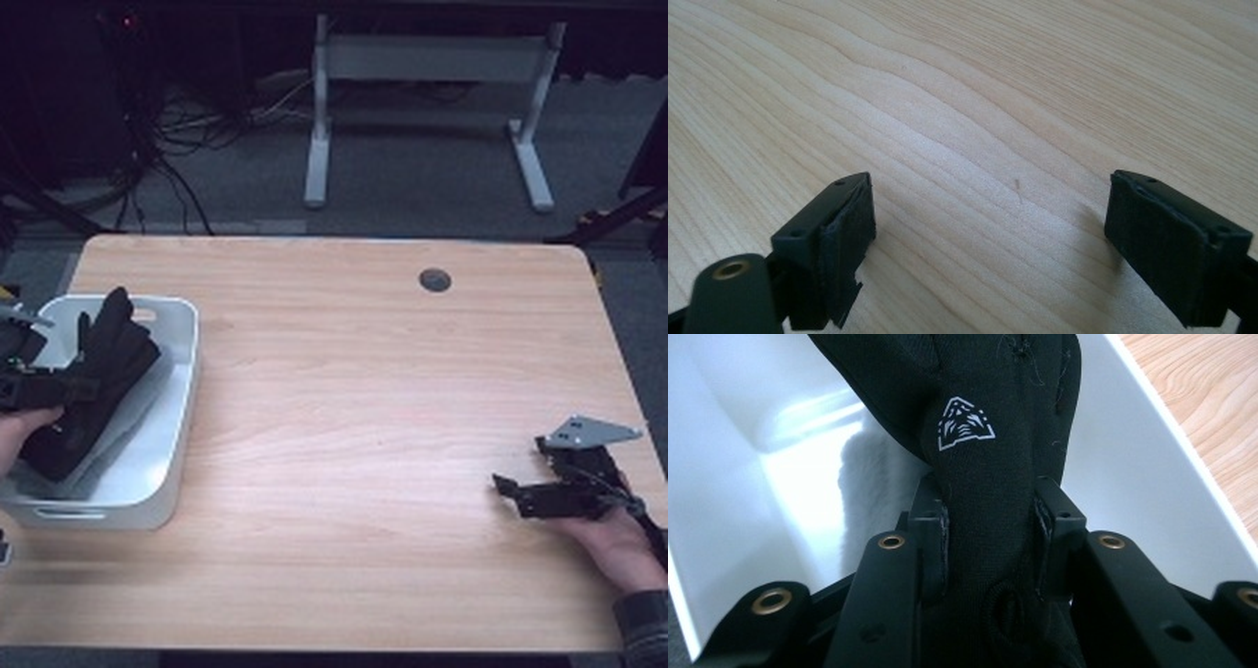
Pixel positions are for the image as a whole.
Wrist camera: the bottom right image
Q: Planning a pinch grasp on the small white logo at x=965, y=424: how wide is it? Use a full sentence.
A: Edge to edge, the small white logo at x=965, y=424 spans 1.6 centimeters.
